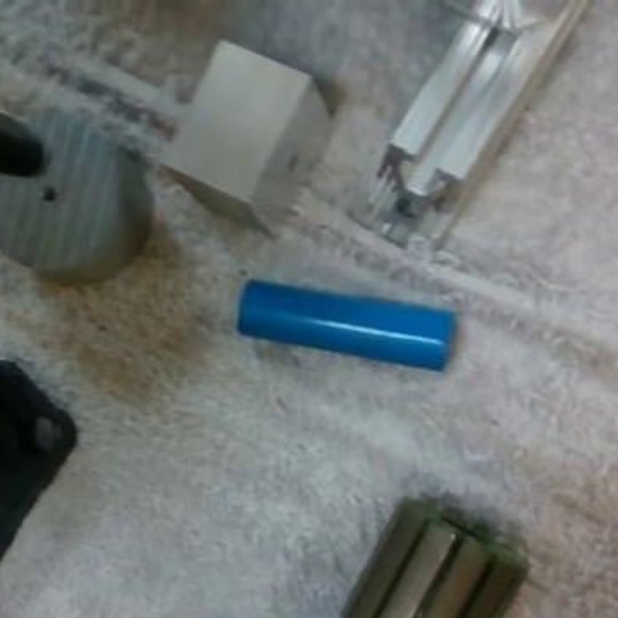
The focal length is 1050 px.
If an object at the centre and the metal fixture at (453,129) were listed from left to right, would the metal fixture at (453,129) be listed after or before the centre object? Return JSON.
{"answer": "after"}
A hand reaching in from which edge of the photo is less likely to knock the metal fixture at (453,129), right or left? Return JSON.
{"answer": "left"}
